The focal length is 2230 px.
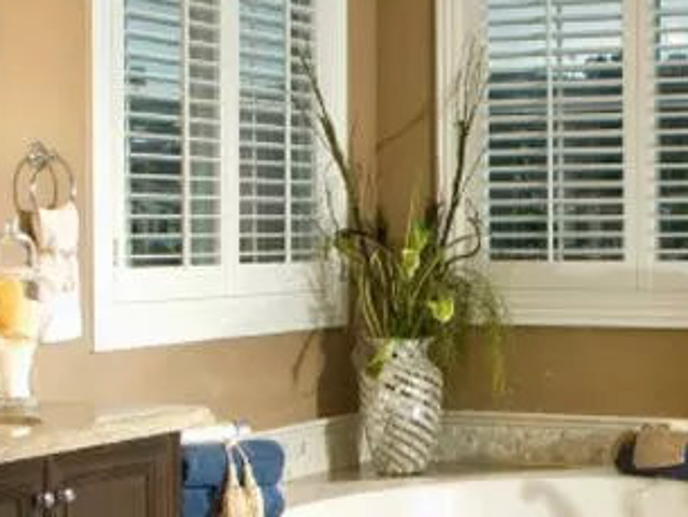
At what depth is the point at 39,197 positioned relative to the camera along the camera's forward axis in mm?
4438

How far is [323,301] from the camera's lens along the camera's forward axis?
18.5ft

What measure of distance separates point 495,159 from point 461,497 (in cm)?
96

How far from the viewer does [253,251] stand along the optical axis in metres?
5.28

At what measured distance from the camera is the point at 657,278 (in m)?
5.63

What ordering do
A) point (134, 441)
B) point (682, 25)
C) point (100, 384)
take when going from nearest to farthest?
point (134, 441), point (100, 384), point (682, 25)

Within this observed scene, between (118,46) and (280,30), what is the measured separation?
0.79m

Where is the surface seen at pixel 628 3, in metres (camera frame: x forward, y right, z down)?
(5.64, 0.72, -0.65)

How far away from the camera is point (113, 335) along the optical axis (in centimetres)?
470

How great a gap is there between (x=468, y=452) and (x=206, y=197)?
46.7 inches

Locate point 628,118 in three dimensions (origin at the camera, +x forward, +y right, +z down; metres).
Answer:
(5.64, 0.72, -0.36)

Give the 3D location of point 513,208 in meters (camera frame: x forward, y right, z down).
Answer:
(5.78, 0.44, -0.13)

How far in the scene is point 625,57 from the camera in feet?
18.5

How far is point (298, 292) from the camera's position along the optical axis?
18.1ft

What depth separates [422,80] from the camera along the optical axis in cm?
584

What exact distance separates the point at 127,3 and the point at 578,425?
1.75m

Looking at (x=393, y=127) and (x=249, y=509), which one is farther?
(x=393, y=127)

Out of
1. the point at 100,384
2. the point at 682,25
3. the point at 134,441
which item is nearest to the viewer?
the point at 134,441

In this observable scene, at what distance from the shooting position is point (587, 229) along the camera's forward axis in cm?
571

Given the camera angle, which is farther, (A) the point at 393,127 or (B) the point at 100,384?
(A) the point at 393,127

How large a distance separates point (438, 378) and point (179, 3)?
1.22 metres

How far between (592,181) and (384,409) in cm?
82

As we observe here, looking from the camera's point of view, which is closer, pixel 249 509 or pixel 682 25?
pixel 249 509
